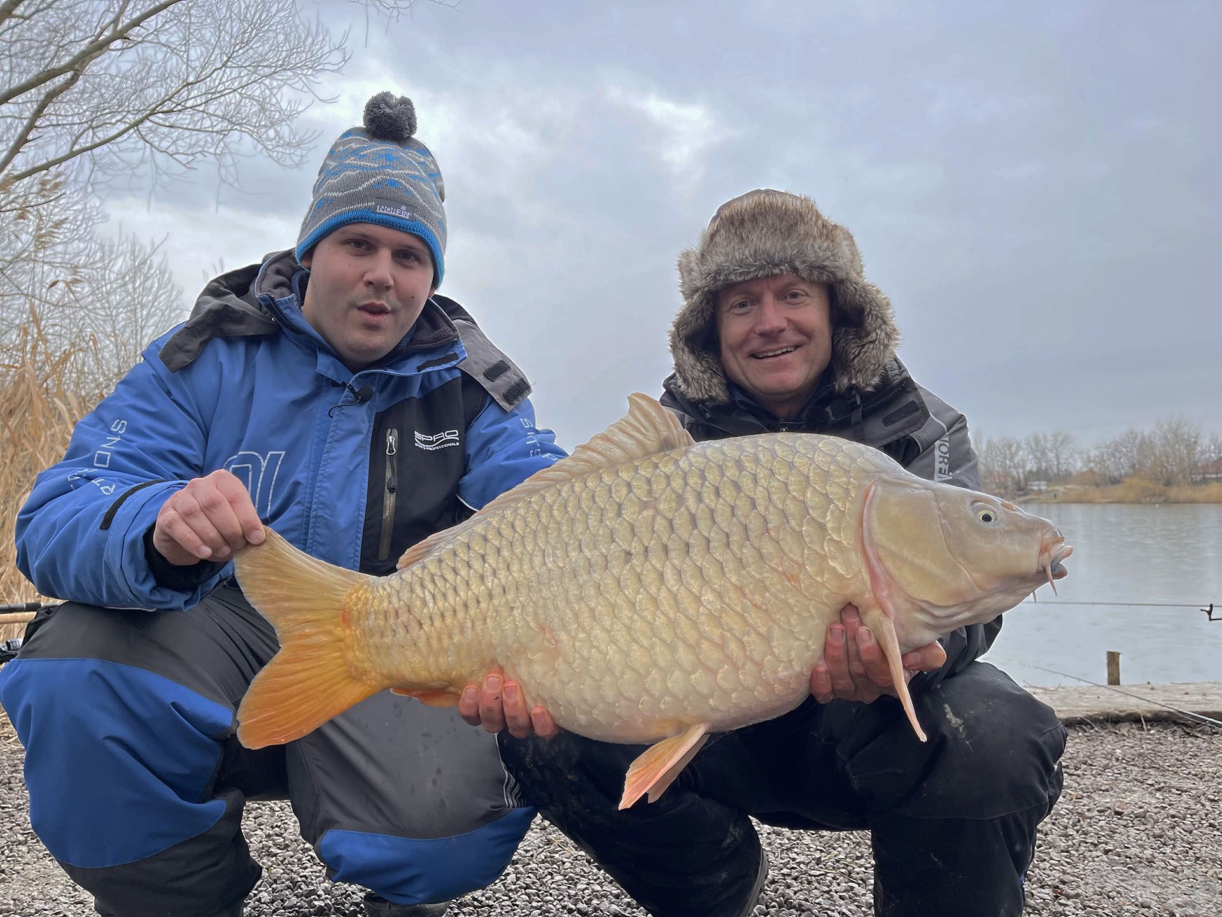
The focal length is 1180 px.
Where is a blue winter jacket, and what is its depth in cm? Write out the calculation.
Position in the image: (259, 435)
Edges: (21, 512), (512, 366)
Span in the image = √((512 − 21)² + (512 − 366)²) = 512 px
Actual span ≈ 67.0 cm
Depth = focal length × actual span / span in the image = 1180 × 67.0 / 512 = 154.4 cm
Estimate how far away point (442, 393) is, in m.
1.642
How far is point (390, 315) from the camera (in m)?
1.606
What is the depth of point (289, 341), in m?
1.618
